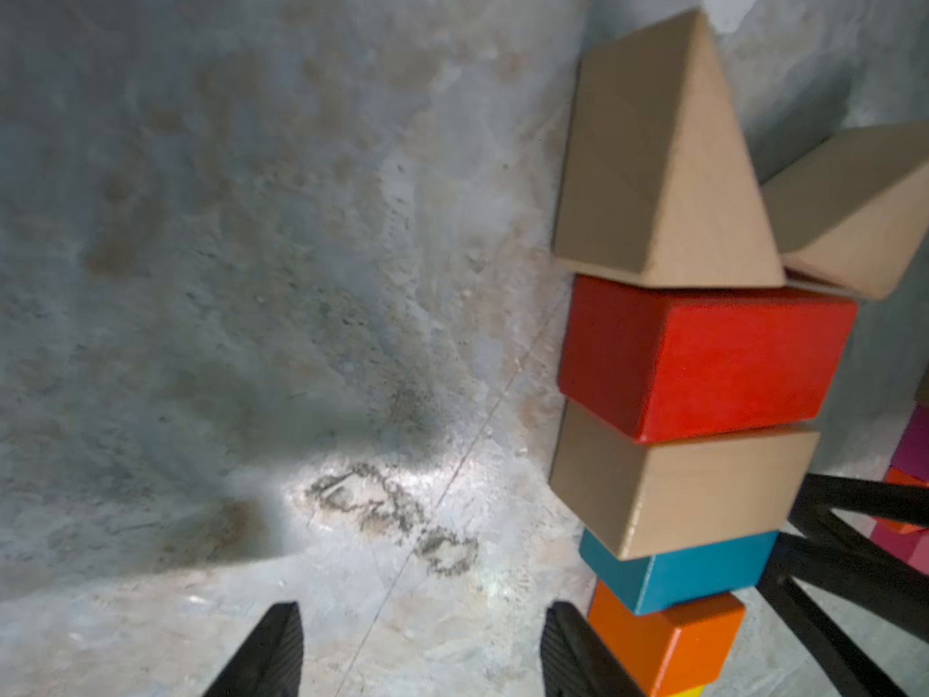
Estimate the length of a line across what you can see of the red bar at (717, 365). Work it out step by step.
Actual size ~ 6.5 cm
Opposite edges: (562, 356), (835, 373)
Size in pixels = sqrt((835 - 562)**2 + (373 - 356)**2) = 274 px
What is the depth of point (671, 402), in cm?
9.4
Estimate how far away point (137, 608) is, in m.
0.10
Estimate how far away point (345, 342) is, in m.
0.10
